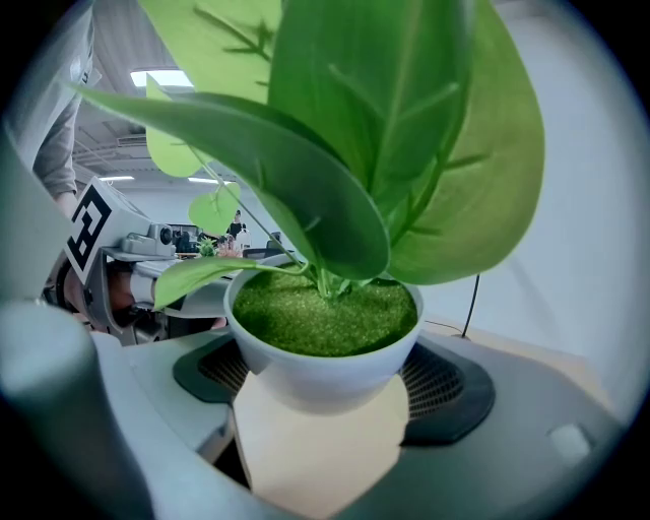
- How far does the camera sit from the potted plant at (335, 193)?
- 44 mm.
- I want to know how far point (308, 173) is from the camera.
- 41 mm.
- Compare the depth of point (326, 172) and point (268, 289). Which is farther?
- Point (268, 289).
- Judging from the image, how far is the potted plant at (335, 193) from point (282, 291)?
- 57 mm.
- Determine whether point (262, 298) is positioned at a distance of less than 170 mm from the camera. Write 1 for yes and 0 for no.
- 1
